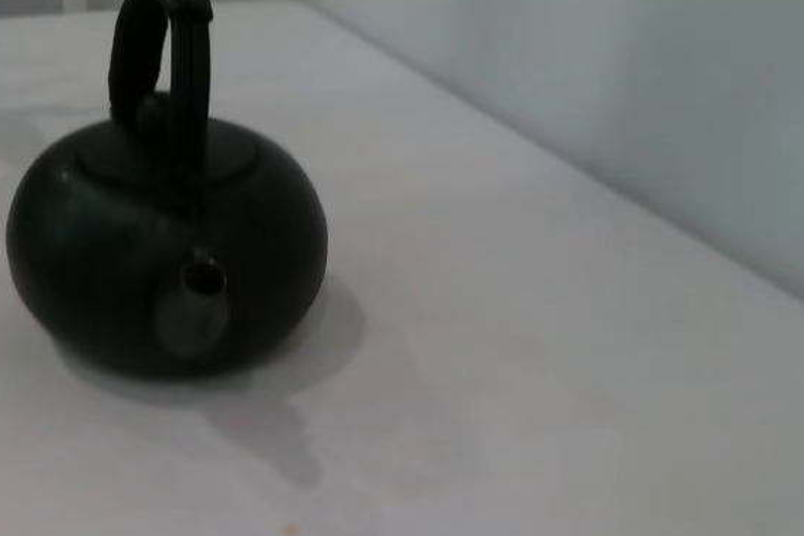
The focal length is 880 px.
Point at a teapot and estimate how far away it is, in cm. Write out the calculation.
Pixel: (164, 256)
Endpoints: (77, 129), (325, 267)
Size in the image = sqrt((325 - 77)^2 + (267 - 129)^2) = 284 px
True size ≈ 10.8 cm
Distance from the camera = focal length * true size / size in the image = 880 * 10.8 / 284 = 33.5 cm
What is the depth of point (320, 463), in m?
0.32
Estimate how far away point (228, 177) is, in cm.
32.2
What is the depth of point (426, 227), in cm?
47.6
